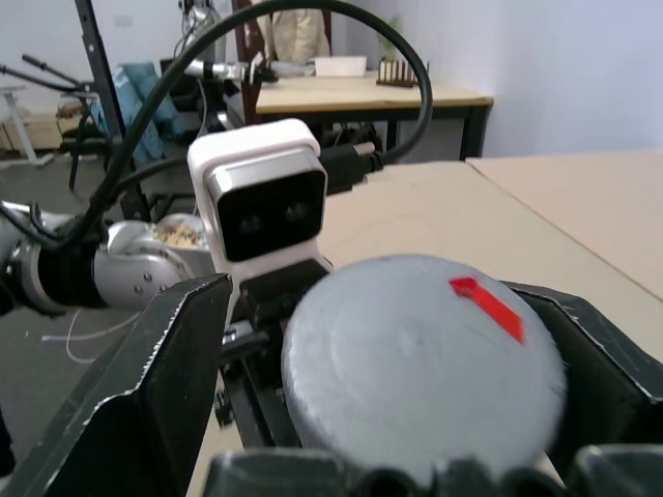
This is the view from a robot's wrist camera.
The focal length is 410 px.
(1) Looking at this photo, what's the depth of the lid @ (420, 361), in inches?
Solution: ~2.6 inches.
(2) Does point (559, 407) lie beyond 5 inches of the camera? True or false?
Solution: False.
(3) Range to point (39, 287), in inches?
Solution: ~9.9 inches.
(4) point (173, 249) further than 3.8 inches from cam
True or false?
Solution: True.
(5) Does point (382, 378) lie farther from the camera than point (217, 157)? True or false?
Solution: False.
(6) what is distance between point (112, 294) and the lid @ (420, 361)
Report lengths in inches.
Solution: ~9.1 inches.
